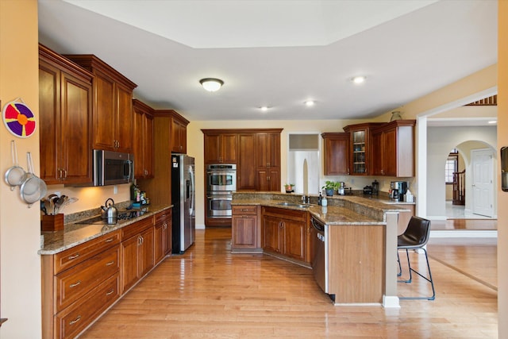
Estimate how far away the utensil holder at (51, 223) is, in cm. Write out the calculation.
Edge pixels: (40, 222), (64, 222)
Real size ≈ 22.3 cm
Apparent size = 64 - 40 = 24 px
Focal length ≈ 250 px
Distance = focal length · real size / apparent size = 250 · 22.3 / 24 = 232.3 cm
